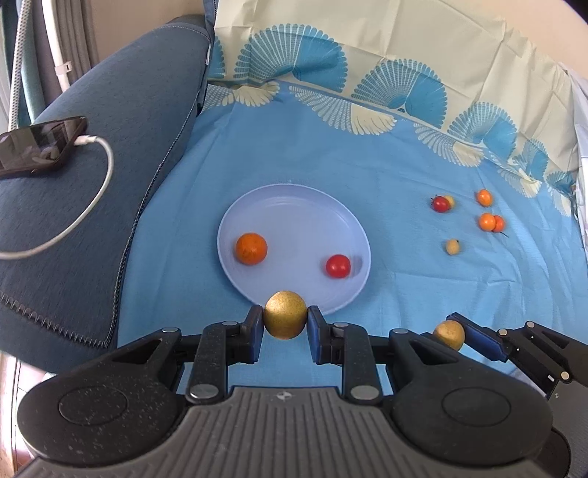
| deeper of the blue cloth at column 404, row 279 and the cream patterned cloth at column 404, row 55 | cream patterned cloth |
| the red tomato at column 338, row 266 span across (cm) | 3 |
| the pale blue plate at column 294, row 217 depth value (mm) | 366 |
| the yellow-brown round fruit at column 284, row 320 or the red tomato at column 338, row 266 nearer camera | yellow-brown round fruit |
